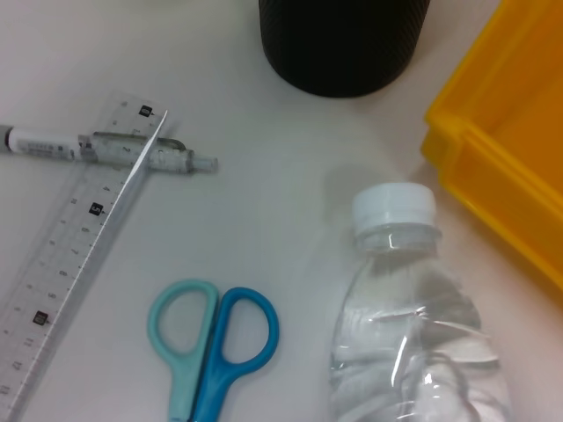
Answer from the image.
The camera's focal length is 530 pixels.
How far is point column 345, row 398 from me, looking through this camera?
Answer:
20.7 cm
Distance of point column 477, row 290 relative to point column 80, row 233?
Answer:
17.4 cm
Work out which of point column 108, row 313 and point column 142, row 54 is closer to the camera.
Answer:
point column 108, row 313
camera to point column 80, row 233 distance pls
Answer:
23.8 cm
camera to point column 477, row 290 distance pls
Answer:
22.7 cm
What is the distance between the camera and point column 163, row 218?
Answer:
24.1 cm
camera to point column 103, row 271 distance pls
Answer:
23.2 cm
